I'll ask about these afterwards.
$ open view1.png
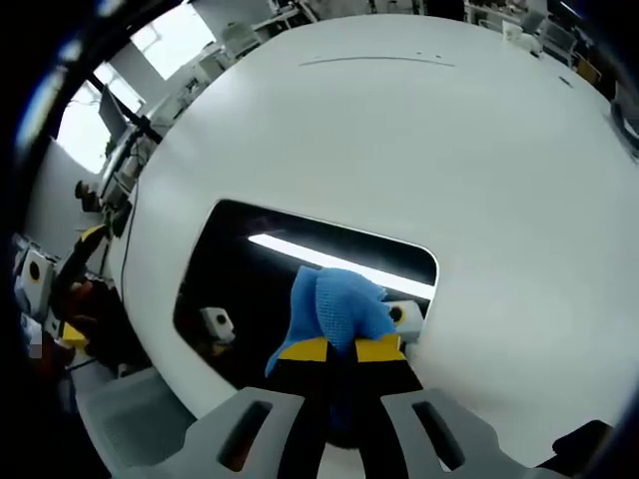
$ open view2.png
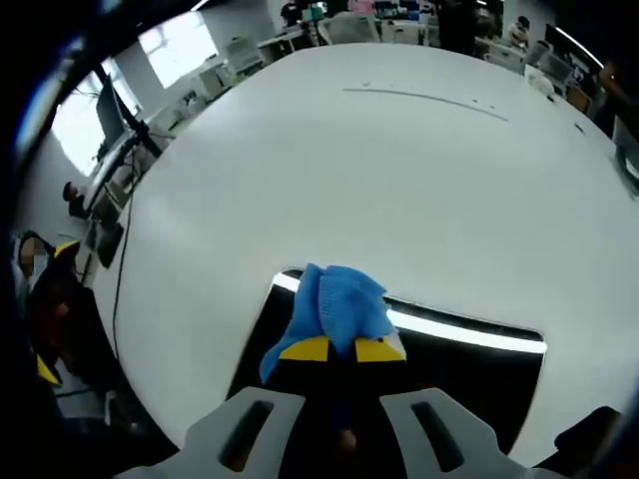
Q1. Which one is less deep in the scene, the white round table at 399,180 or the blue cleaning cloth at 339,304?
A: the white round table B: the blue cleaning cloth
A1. B

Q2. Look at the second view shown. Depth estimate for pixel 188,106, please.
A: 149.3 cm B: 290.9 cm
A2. B

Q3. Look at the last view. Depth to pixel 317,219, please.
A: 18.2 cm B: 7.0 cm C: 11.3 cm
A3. A

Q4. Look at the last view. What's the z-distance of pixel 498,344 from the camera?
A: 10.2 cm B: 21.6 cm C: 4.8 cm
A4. A

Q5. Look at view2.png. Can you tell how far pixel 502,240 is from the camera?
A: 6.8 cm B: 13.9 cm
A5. B

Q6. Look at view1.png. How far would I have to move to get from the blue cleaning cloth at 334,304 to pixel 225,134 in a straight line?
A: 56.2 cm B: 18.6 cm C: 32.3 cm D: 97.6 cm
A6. C

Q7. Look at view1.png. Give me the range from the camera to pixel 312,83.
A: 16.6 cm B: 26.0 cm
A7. B

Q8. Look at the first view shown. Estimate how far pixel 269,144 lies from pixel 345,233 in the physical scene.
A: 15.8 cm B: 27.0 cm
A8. A

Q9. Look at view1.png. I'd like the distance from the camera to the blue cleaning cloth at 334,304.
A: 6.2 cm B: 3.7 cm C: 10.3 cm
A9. C

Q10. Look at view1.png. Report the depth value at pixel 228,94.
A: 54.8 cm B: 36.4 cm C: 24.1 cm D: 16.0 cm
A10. B

